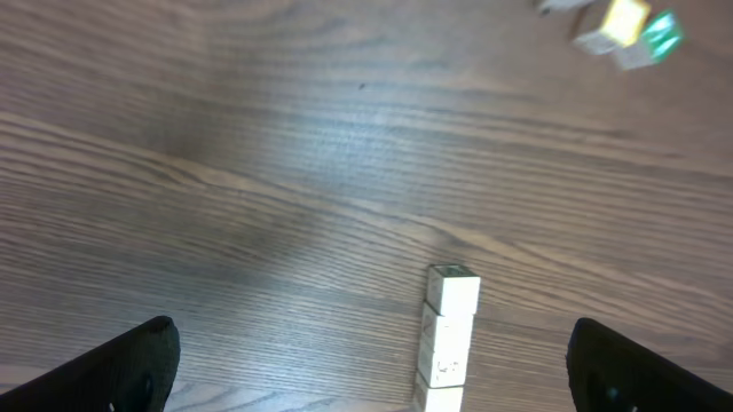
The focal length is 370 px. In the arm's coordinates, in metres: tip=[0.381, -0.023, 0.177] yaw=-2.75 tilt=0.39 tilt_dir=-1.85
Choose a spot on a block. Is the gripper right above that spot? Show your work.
Block: pixel (454, 284)
Where the gripper would land: (304, 214)
Offset right in the picture ~ 0.109 m
Offset up in the picture ~ -0.051 m
Picture right, in the arm's axes = (cos(yaw), sin(yaw)) = (cos(-2.75), sin(-2.75)) = (-0.924, -0.382)
Picture up, in the arm's axes = (-sin(yaw), cos(yaw)) = (0.382, -0.924)
Move = offset right * picture right + offset up * picture up = 0.109 * (-0.924, -0.382) + (-0.051) * (0.382, -0.924) = (-0.120, 0.005) m
Goal = tip + move = (0.381, -0.023) + (-0.120, 0.005) = (0.261, -0.018) m
Distance to move = sqrt((-0.120)**2 + 0.005**2) = 0.120 m
Lined up (within 0.02 m)? 0.120 >= 0.02, so no
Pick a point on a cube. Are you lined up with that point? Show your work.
Cube: pixel (447, 330)
Where the gripper would land: (304, 214)
Offset right in the picture ~ 0.105 m
Offset up in the picture ~ -0.089 m
Picture right, in the arm's axes = (cos(yaw), sin(yaw)) = (cos(-2.75), sin(-2.75)) = (-0.924, -0.382)
Picture up, in the arm's axes = (-sin(yaw), cos(yaw)) = (0.382, -0.924)
Move = offset right * picture right + offset up * picture up = 0.105 * (-0.924, -0.382) + (-0.089) * (0.382, -0.924) = (-0.131, 0.042) m
Goal = tip + move = (0.381, -0.023) + (-0.131, 0.042) = (0.250, 0.019) m
Distance to move = sqrt((-0.131)**2 + 0.042**2) = 0.138 m
Lined up (within 0.02 m)? 0.138 >= 0.02, so no
